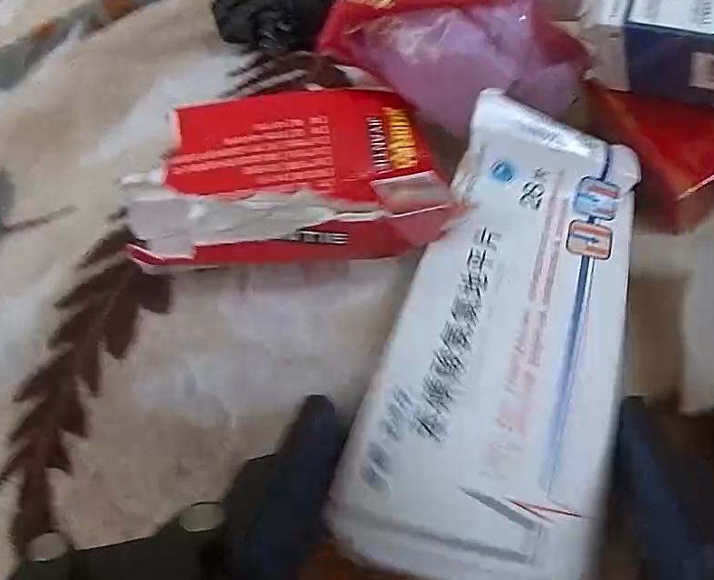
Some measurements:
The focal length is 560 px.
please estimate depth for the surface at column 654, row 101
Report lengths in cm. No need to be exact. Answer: Approximately 15cm
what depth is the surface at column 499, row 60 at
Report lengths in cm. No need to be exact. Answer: Approximately 14cm
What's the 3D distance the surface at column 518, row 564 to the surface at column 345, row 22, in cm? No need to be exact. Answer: Approximately 14cm
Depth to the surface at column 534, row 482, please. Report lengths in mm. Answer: Approximately 102mm
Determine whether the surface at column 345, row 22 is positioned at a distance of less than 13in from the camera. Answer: Yes
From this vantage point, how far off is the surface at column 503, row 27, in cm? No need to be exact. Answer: Approximately 13cm
